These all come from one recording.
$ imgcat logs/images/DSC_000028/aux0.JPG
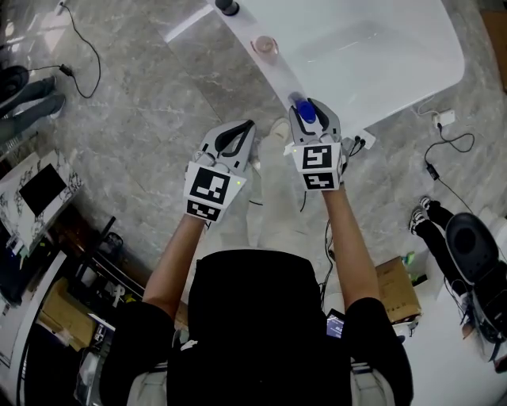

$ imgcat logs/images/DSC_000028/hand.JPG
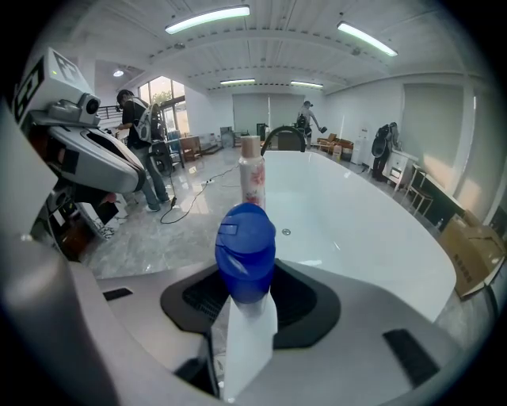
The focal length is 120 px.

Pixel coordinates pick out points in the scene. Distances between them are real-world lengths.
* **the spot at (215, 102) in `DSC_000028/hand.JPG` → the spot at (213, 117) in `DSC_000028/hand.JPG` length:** 0.70 m
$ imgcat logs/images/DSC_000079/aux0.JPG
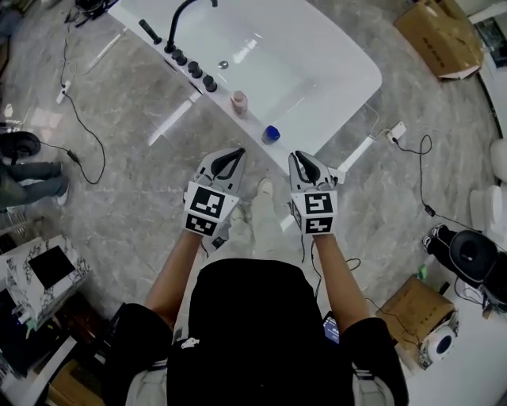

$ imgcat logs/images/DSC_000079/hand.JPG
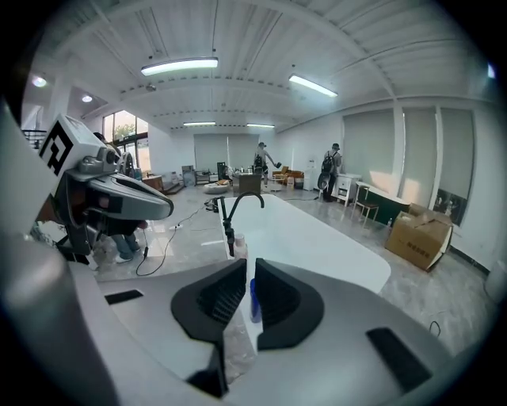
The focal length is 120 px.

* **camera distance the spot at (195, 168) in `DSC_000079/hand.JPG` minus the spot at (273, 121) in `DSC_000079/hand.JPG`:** 1.06 m
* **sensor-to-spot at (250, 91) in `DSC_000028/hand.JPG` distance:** 4.29 m
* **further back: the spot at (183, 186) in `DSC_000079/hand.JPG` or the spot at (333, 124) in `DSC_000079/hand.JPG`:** the spot at (183, 186) in `DSC_000079/hand.JPG`
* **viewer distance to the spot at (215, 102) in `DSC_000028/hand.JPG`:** 4.62 m
